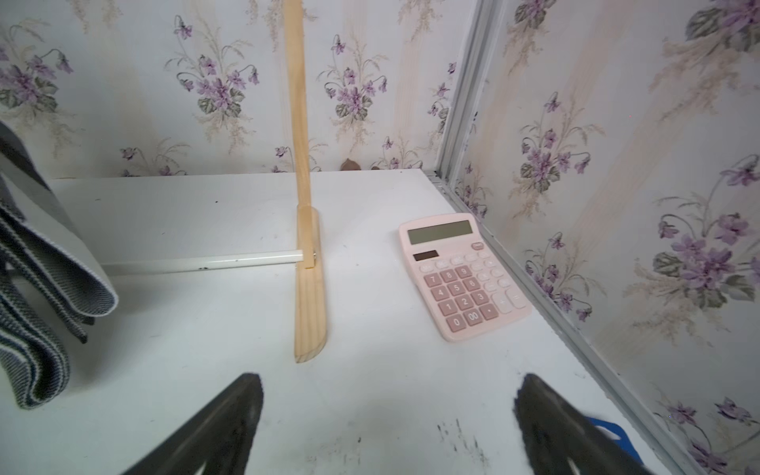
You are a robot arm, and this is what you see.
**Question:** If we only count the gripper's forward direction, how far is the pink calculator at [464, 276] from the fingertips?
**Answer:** 19.4 cm

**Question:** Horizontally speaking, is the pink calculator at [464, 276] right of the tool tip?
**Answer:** Yes

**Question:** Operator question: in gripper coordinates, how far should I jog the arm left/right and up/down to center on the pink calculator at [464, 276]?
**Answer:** 9.2 cm right, 8.8 cm down

